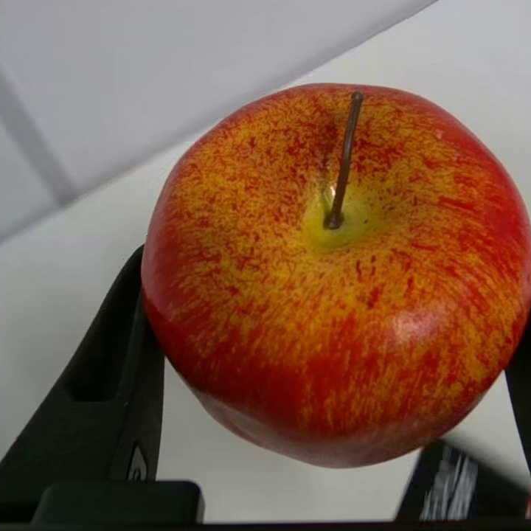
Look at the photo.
Measured across, the apple at column 339, row 329 comes to 6.7 cm.
The apple at column 339, row 329 is at a depth of 6.8 cm.
